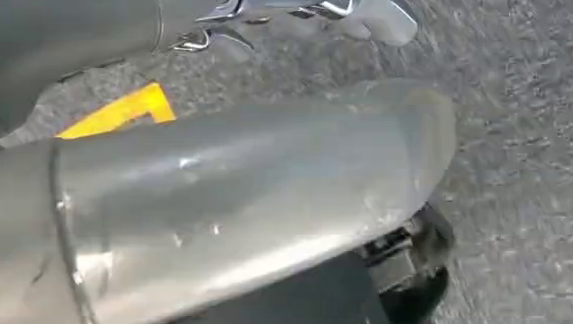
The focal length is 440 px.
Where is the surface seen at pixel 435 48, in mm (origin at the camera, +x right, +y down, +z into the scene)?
(227, -173, 645)

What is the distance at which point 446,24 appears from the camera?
0.633m

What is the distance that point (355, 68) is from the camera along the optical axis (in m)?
0.688

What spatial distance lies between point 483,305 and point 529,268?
0.098 m

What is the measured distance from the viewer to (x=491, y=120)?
2.119 ft

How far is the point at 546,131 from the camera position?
2.056 feet

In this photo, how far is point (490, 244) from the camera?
2.260 ft

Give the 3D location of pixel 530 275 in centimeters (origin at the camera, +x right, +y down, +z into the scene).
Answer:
(38.9, 18.1, 68.2)

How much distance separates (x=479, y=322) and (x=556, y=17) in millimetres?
496

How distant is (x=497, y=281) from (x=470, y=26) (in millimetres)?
408

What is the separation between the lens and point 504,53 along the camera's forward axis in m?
0.619

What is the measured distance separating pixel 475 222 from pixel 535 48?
0.281m

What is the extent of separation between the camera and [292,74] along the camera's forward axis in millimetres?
719

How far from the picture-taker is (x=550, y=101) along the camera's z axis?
616 millimetres

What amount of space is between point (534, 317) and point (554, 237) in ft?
0.460

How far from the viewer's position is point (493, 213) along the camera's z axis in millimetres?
677

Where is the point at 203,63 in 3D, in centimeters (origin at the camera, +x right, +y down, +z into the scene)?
(-14.4, -17.3, 76.1)

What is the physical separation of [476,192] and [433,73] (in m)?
0.200
